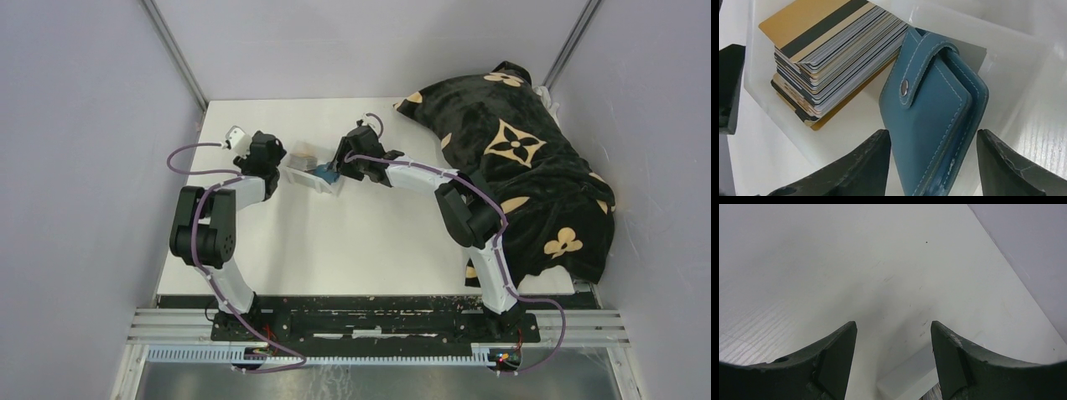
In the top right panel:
Q1. Would the credit cards at pixel <830, 44> remain out ahead of the end effector after it moves 30 mm forward? Reply YES or NO.
A1. YES

Q2. From the fingertips, how far forward (along the gripper axis) is the card holder at pixel <934, 113>?
A2. Roughly 7 mm

Q3. Is the robot's tool lined up with the credit cards at pixel <830, 44>, allowing 30 mm of error? Reply YES or NO.
A3. NO

Q4. Sideways distance, fingertips to the card holder at pixel <934, 113>?
A4. Right by 1 mm

